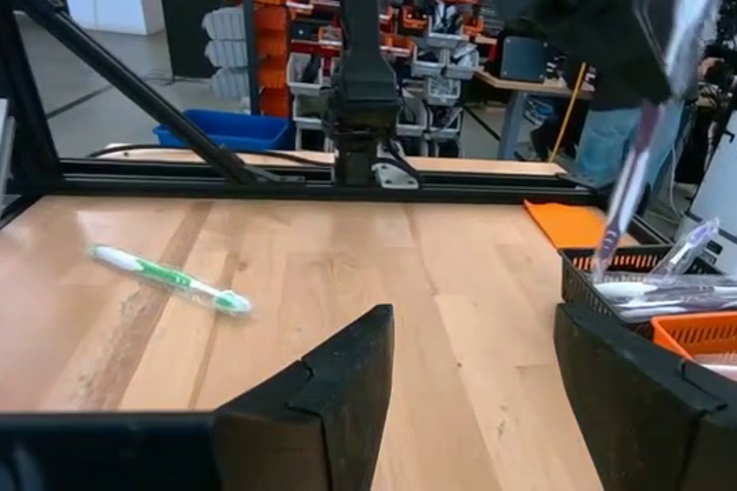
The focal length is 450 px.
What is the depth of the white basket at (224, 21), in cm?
230.5
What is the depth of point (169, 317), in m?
0.36
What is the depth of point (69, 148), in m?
2.52
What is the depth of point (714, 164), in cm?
221.3
